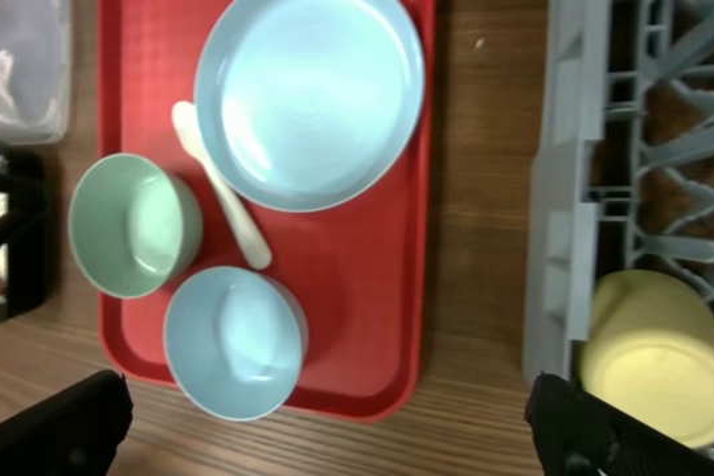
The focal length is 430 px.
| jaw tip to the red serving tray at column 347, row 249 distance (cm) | 24.7 |
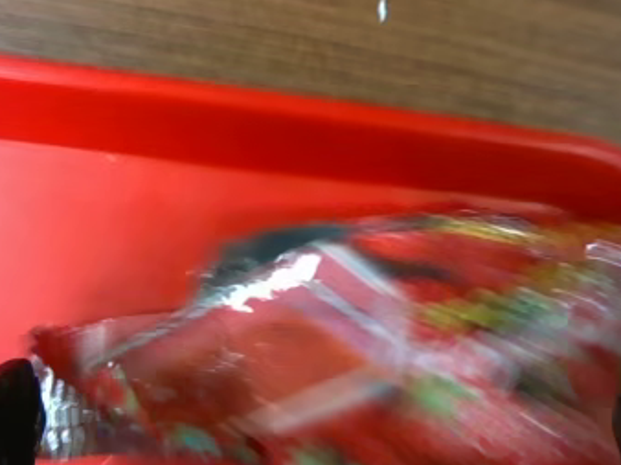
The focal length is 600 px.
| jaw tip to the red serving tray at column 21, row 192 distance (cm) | 7.4 |
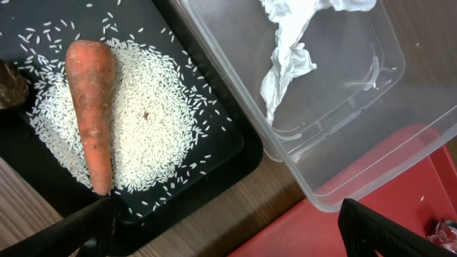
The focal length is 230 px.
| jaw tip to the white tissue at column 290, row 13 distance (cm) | 18.2 |
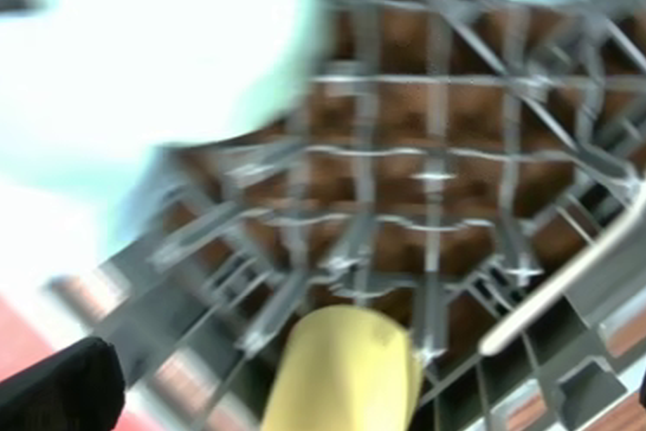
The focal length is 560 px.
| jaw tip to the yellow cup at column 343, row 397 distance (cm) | 16.4 |
